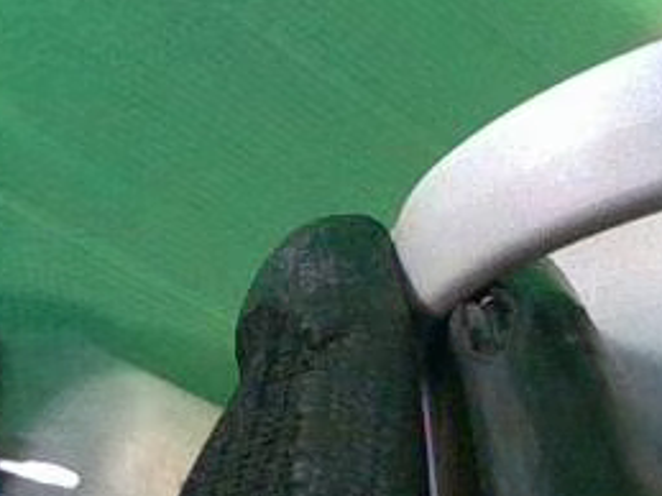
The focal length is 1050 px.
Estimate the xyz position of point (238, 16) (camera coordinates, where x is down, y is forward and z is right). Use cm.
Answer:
(-6.5, 28.7, -2.6)

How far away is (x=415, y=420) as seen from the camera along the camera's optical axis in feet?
0.223

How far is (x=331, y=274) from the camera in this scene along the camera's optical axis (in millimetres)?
78

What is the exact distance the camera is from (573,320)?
72mm

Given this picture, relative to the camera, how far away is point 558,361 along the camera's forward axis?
0.068 meters

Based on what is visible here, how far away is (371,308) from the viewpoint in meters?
0.075

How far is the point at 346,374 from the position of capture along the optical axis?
0.069 metres

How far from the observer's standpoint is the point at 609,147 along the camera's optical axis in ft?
0.234

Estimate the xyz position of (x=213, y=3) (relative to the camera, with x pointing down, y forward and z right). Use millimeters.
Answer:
(-67, 284, -32)

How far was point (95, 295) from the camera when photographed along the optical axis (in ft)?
1.039

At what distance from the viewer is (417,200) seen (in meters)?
0.084

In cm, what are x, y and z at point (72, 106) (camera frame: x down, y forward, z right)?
(-4.0, 28.8, -7.1)
